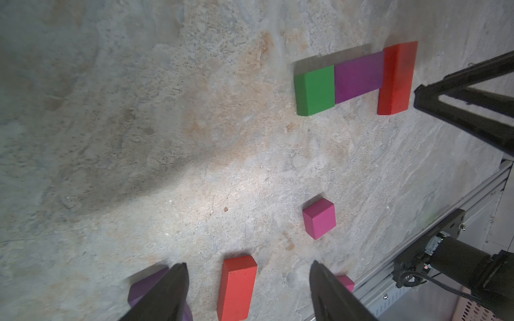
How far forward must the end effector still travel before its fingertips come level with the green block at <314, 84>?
~3.4 inches
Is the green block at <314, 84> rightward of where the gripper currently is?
Yes
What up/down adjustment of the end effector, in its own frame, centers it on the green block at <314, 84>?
3.1 inches up
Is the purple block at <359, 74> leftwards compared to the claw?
No
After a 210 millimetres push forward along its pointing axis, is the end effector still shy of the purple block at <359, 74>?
No
